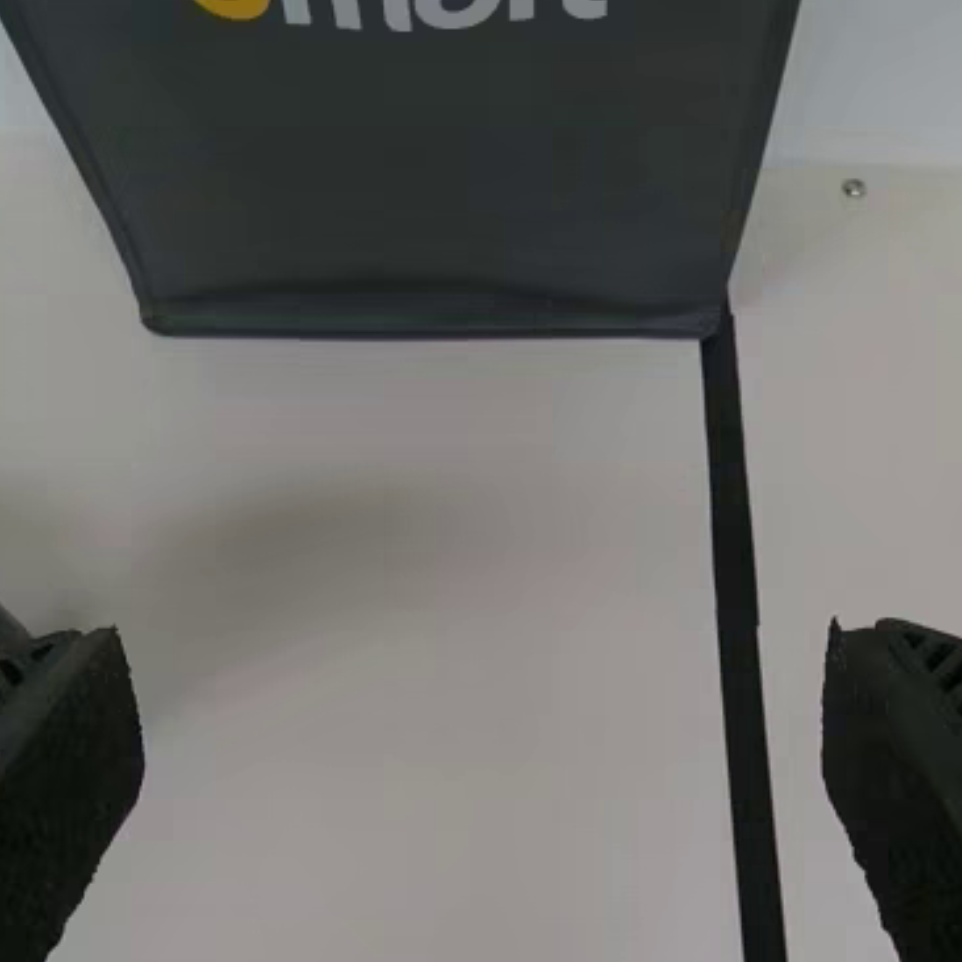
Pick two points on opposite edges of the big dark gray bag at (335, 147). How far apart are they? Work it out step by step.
Real size ≈ 28.5 cm
Endpoints: (72, 147), (760, 147)
Size in pixels = 760 − 72 = 688 px
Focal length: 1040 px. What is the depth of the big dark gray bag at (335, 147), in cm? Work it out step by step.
Depth = focal length × real size ÷ size in pixels = 1040 × 28.5 ÷ 688 = 43.1 cm
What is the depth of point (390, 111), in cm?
40.1
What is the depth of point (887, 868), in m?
0.10
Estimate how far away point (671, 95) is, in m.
0.40
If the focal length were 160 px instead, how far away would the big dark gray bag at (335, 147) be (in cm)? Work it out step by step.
Depth = focal length × real size ÷ size in pixels = 160 × 28.5 ÷ 688 = 6.6 cm
